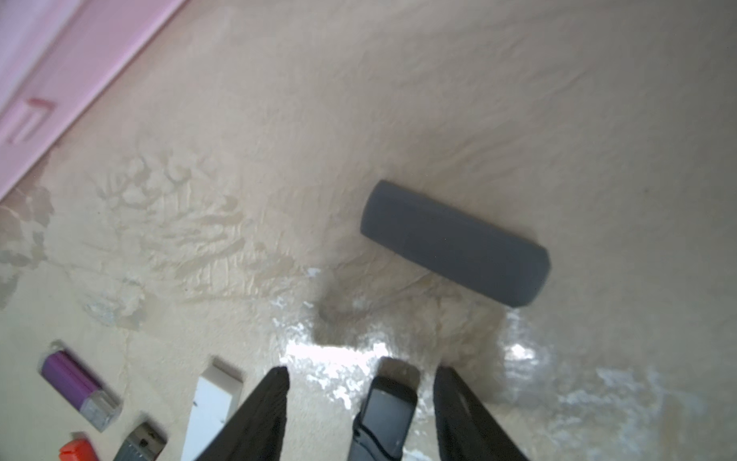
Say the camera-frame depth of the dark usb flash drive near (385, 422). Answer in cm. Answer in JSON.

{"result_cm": 10.1}

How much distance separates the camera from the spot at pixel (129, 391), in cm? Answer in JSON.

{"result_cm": 14.2}

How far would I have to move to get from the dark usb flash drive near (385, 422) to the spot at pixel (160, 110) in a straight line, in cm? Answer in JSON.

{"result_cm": 14.1}

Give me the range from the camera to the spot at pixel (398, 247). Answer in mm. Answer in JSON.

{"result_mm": 86}

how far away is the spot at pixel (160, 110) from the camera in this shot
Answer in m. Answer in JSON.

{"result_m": 0.103}

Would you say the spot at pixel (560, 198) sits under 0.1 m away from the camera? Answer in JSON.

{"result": true}

